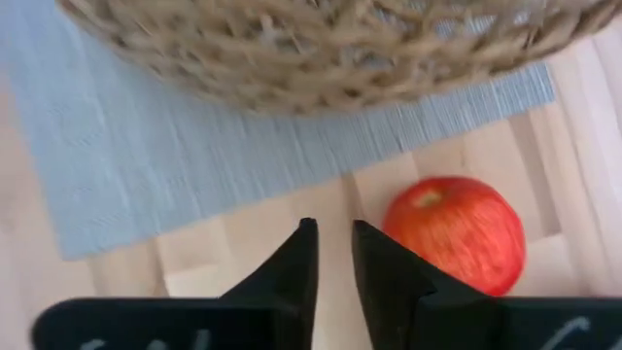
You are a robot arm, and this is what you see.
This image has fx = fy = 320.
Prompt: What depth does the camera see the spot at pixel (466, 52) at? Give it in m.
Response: 0.102

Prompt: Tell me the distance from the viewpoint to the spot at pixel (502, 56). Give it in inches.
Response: 4.4

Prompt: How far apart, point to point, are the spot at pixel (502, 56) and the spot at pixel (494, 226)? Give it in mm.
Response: 80

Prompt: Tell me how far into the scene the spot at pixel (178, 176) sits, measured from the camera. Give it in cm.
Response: 21.5

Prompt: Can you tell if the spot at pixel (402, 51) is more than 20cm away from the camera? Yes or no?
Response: no

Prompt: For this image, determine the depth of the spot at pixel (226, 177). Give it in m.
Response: 0.217

